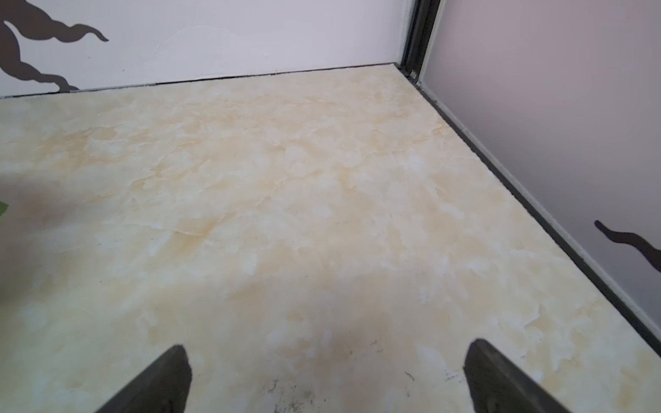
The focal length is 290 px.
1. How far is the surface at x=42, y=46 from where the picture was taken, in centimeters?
37.9 cm or so.
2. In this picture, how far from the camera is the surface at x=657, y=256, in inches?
Maybe 10.1 in.
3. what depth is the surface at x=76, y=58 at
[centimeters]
39.8 cm from the camera.
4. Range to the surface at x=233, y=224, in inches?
Approximately 10.4 in.
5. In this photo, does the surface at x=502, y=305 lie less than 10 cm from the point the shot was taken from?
no
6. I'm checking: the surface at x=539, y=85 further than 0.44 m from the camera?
no
